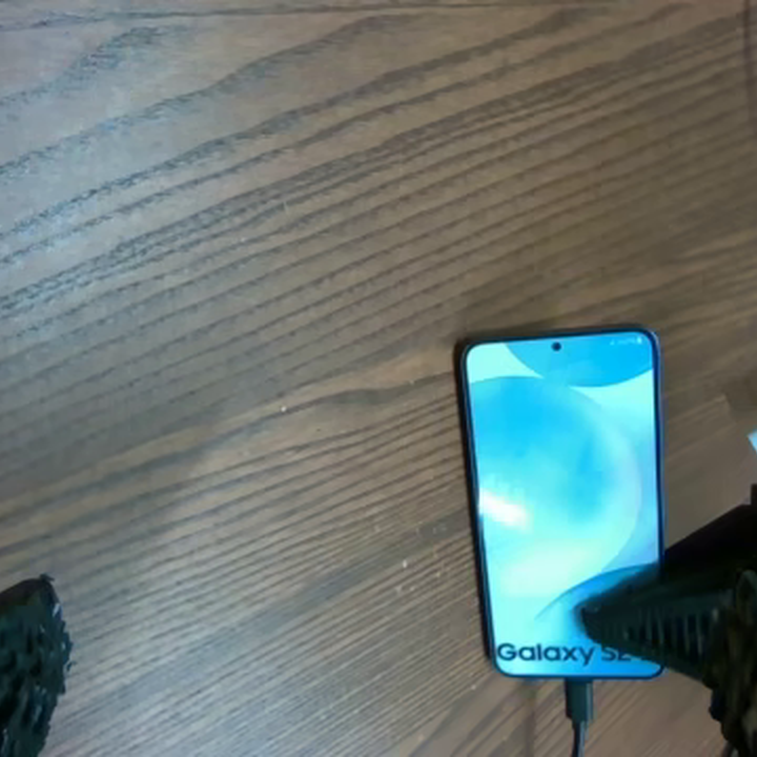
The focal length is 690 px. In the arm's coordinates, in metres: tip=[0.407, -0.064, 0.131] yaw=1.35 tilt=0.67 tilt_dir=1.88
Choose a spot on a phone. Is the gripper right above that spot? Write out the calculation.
Phone: at (560, 390)
Where the gripper would land: (140, 432)
Gap right in the picture ≈ 0.156 m
Gap up in the picture ≈ 0.005 m
Picture right, in the arm's axes = (cos(yaw), sin(yaw)) = (cos(1.35), sin(1.35)) = (0.219, 0.976)
Picture up, in the arm's axes = (-sin(yaw), cos(yaw)) = (-0.976, 0.219)
Move = gap right × picture right + gap up × picture up = 0.156 × (0.219, 0.976) + 0.005 × (-0.976, 0.219) = (0.029, 0.153) m
Goal = tip + move = (0.407, -0.064) + (0.029, 0.153) = (0.436, 0.089) m
Distance to move = √(0.029² + 0.153²) = 0.156 m
Lined up (within 0.02 m)? 0.156 ≥ 0.02, so no
